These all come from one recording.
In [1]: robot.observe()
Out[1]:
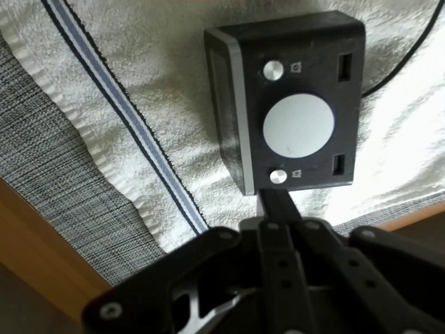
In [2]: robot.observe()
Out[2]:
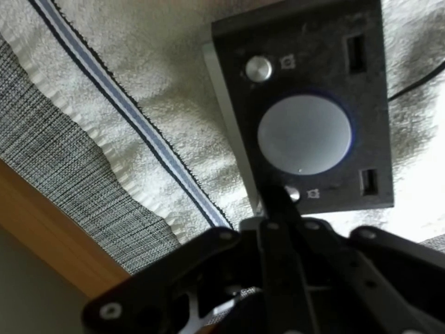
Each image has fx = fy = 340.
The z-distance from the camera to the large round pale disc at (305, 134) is 5.7 inches.
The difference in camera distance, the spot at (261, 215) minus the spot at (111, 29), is -2.1 inches.
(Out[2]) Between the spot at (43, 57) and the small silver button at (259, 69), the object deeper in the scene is the spot at (43, 57).
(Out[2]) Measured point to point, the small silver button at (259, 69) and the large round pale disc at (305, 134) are 1.3 inches apart.
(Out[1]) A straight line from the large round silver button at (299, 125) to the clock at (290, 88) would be 0.8 inches long.
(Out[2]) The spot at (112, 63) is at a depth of 8.6 inches.
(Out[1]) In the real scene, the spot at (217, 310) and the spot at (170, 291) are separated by 1.2 inches, point to point.
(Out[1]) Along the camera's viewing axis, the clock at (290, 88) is 7.1 inches out.
